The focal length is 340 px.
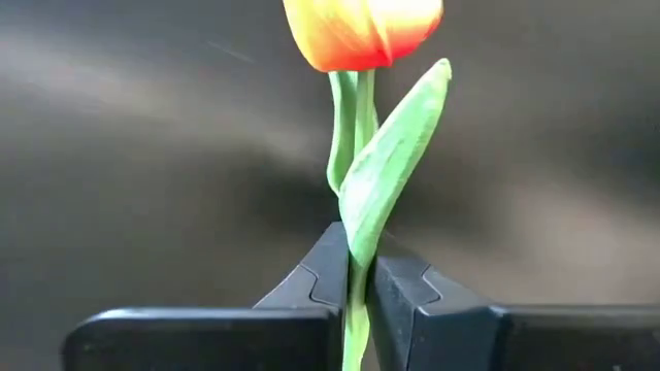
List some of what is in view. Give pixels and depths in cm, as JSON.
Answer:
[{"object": "orange tulip", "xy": [363, 30], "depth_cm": 7.6}]

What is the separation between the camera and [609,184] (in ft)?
0.392

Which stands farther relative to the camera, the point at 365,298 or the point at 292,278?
the point at 365,298

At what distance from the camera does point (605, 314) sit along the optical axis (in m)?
0.036

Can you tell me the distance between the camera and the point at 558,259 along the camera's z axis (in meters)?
0.126

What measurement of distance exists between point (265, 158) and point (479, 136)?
0.080 m

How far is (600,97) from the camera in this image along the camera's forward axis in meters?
0.115

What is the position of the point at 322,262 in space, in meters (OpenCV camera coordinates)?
(-0.001, 0.018, 0.076)

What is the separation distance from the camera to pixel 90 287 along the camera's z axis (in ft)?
0.487

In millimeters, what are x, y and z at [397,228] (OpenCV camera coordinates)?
(27, 18, 130)

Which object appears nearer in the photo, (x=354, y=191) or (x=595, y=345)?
(x=595, y=345)

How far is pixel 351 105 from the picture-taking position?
0.315ft

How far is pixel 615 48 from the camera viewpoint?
0.367 feet

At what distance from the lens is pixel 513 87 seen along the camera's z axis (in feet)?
0.385

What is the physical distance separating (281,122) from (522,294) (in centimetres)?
11.5

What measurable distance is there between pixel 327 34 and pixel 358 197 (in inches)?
1.55

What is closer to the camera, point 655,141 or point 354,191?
point 354,191

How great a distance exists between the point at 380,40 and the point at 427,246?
8.3 centimetres
